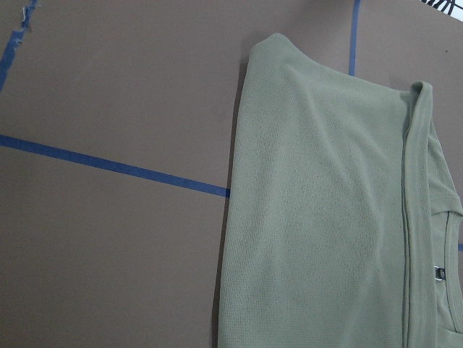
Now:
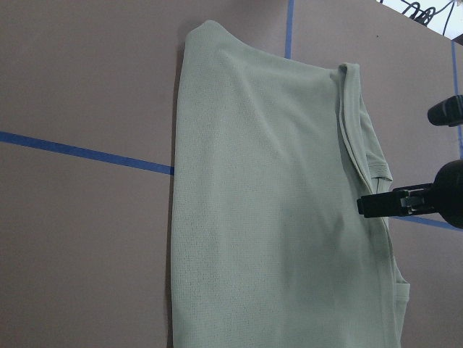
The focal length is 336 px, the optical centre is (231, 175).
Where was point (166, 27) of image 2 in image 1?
[231, 40]
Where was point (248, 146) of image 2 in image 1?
[308, 167]
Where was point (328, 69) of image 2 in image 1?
[398, 91]
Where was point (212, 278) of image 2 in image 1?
[262, 308]
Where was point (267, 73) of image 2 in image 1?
[332, 91]
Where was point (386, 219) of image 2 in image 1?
[455, 256]
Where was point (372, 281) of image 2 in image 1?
[435, 327]
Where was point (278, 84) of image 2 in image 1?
[344, 103]
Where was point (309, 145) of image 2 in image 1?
[373, 170]
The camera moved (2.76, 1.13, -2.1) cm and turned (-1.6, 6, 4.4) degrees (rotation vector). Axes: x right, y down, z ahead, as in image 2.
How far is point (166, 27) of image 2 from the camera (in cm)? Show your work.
Same point in image 1: (231, 40)
Lens distortion: small
Corrected for the turn = (231, 40) rotated by (1.6, -6, -4.4) degrees = (185, 30)
Disparity in x = 185 - 166 = 19 px
Pixels from centre = 185 - 231 = -46 px
Depth = (focal length * move right - pixels from centre * move ahead) / disparity = (336 * 2.76 - (-46) * (-2.1)) / 19 = (927.36 - 96.6) / 19 = 830.76 / 19 = 43.7 cm
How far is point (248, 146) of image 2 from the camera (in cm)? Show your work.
Same point in image 1: (308, 167)
Lens distortion: small
Corrected for the turn = (308, 167) rotated by (1.6, -6, -4.4) degrees = (271, 153)
Disparity in x = 271 - 248 = 23 px
Pixels from centre = 271 - 231 = 40 px
Depth = (focal length * move right - pixels from centre * move ahead) / disparity = (336 * 2.76 - 40 * (-2.1)) / 23 = (927.36 - (-84)) / 23 = 1011.36 / 23 = 44.0 cm
